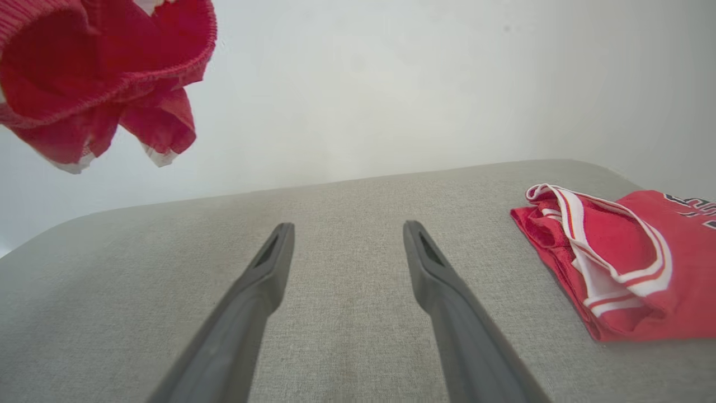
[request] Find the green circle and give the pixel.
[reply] green circle not visible
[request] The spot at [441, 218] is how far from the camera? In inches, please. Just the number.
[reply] 12.4
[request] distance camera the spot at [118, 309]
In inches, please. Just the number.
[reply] 10.3
